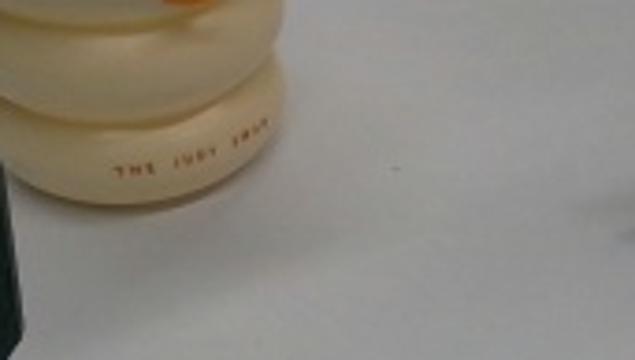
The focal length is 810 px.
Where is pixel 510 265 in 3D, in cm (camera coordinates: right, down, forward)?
(5.9, 2.6, 24.5)

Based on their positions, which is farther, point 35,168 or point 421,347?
point 35,168

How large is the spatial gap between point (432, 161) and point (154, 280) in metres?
0.11

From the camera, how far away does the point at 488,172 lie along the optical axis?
0.917 ft

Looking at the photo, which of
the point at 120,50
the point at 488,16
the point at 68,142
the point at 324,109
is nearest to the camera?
the point at 120,50

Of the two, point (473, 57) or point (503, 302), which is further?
point (473, 57)

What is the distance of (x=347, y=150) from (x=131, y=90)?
0.09 metres

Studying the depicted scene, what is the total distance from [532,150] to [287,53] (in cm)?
11.0

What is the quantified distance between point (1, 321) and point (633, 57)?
0.32 metres

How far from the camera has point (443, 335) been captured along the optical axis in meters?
0.22

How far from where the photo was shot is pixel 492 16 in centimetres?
36.8

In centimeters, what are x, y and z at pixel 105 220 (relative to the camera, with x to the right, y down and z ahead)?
(-6.7, 1.3, 25.6)

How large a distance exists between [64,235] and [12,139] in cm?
3.3

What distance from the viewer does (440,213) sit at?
263 millimetres

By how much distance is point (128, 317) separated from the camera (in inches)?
8.91

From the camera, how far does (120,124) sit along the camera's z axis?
0.782ft

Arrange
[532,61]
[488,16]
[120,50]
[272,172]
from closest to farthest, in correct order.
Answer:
[120,50] → [272,172] → [532,61] → [488,16]

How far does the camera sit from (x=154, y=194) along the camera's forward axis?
9.92 inches

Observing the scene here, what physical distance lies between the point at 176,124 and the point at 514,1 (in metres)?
0.21

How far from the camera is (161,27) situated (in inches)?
8.72

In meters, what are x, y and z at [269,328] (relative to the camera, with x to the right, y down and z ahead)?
(-0.013, 0.041, 0.224)

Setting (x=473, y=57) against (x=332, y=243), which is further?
(x=473, y=57)

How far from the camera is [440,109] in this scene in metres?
0.31
